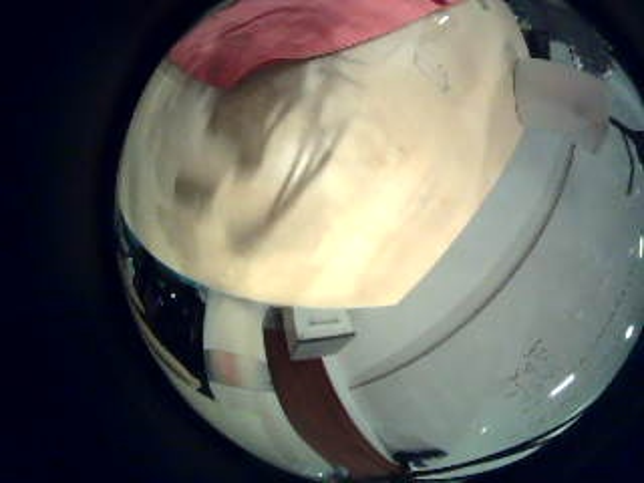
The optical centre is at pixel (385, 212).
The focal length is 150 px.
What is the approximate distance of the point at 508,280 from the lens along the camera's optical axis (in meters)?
0.517

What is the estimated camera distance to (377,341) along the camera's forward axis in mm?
806

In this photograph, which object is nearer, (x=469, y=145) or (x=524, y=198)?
(x=469, y=145)

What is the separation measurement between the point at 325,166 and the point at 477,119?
219 mm

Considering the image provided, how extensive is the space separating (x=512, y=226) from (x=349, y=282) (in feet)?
2.445

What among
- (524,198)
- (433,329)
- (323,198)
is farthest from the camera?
(433,329)

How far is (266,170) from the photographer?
9.7 cm

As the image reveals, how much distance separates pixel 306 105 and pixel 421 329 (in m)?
0.957

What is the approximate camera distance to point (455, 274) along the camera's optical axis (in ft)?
2.249

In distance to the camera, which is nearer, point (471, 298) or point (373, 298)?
point (373, 298)

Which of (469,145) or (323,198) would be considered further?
(469,145)

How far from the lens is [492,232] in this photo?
636mm

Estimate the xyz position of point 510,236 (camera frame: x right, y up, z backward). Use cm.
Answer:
(57.5, -11.0, -57.2)

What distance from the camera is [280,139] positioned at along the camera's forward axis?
0.303 ft

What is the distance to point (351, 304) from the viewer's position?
25.2 cm

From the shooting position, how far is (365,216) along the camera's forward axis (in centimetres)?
16.8

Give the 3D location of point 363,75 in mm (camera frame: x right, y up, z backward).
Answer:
(-19, 112, -95)

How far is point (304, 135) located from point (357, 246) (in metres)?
0.135

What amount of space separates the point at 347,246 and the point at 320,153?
0.360 feet

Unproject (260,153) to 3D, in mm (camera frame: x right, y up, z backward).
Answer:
(-96, 45, -89)

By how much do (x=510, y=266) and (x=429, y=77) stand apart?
759 millimetres

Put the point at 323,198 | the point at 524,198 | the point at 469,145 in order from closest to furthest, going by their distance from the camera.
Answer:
the point at 323,198
the point at 469,145
the point at 524,198

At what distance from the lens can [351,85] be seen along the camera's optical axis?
0.096 meters
